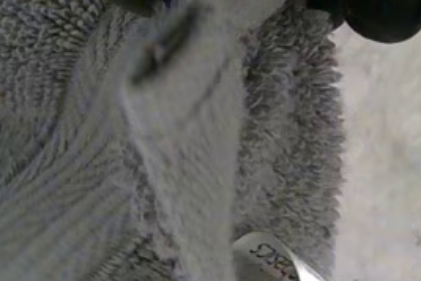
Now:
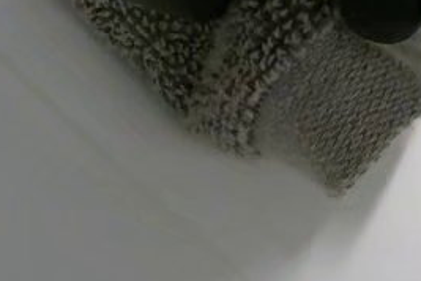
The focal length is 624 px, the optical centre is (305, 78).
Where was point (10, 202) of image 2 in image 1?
out of view
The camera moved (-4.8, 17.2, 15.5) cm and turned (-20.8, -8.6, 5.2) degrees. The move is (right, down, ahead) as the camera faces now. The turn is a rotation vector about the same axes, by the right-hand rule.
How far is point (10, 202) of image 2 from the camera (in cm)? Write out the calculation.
Match in image 1: out of view, so can't triangulate
Estimated depth ≈ 10.2 cm
